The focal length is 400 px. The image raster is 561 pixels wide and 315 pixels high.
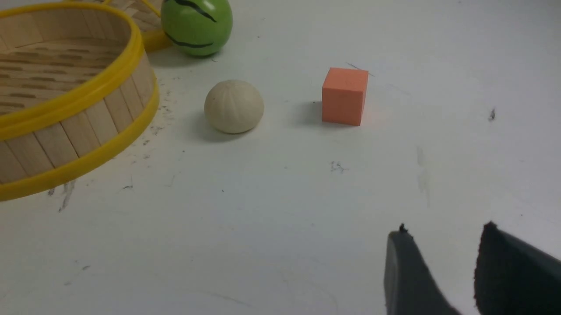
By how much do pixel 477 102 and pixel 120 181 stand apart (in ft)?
1.035

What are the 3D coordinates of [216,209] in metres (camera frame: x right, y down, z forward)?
(-0.052, 0.032, 0.286)

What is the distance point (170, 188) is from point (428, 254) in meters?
0.190

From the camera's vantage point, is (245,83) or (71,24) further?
(71,24)

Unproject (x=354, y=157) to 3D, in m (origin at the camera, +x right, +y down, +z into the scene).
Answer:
(0.053, -0.006, 0.319)

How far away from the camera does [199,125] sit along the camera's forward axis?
35.9 cm

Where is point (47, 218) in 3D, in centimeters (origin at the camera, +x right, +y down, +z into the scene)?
(-17.3, 3.9, 28.7)

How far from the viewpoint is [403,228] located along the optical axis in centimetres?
26.6

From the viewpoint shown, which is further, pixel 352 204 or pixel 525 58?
pixel 525 58

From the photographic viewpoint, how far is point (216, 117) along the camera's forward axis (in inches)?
13.03

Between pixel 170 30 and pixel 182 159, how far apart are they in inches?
6.51

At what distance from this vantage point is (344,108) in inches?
13.37

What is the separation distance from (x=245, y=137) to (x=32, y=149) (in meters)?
0.157

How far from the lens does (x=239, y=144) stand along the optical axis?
337 mm

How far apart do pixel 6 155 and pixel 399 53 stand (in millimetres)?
373

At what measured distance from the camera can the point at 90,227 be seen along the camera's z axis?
0.280 m

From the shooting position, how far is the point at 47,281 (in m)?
0.250

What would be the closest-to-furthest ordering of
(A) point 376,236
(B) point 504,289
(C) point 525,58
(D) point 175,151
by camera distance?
(B) point 504,289 → (A) point 376,236 → (D) point 175,151 → (C) point 525,58

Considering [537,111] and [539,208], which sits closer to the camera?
[539,208]

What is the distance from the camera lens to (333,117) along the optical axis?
349mm

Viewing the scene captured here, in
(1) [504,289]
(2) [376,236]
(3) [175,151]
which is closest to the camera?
(1) [504,289]

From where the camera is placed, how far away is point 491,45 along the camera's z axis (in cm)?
43.6

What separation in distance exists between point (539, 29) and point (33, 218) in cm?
53.8
